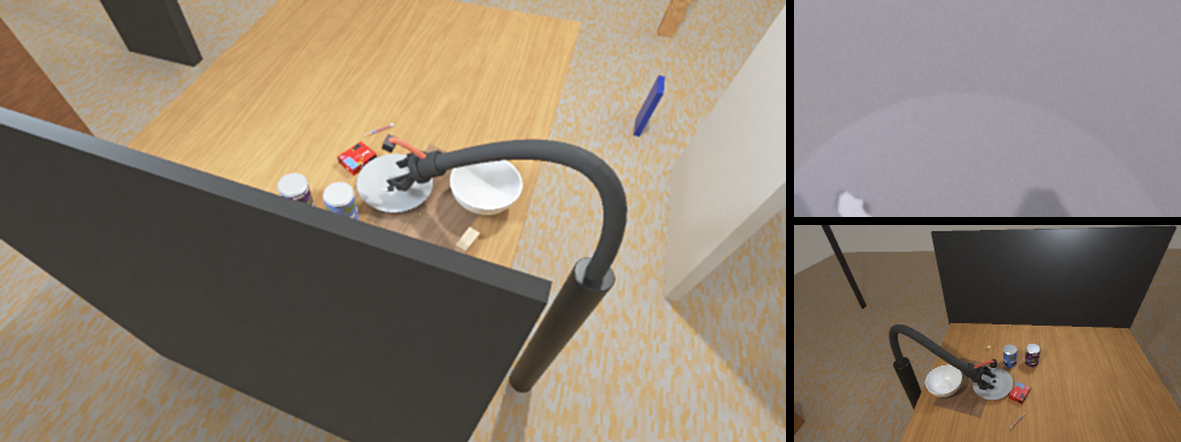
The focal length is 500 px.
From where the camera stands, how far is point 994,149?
14.0 centimetres

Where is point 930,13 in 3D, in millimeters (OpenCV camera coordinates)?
(-16, -27, 142)

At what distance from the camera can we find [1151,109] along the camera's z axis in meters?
0.139

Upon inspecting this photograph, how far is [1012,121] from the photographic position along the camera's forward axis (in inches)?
5.61

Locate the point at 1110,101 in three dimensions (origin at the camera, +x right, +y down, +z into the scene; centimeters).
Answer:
(3.4, -0.2, 14.1)

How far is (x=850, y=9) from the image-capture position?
0.455 feet

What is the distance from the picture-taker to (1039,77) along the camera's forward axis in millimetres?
144

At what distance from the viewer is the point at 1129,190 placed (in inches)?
5.46

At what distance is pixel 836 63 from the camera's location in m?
0.139

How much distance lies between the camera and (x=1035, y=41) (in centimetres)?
14.3

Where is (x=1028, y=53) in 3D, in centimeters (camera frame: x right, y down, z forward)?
(1.2, -1.6, 14.3)

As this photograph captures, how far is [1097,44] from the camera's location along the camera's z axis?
14.2 cm
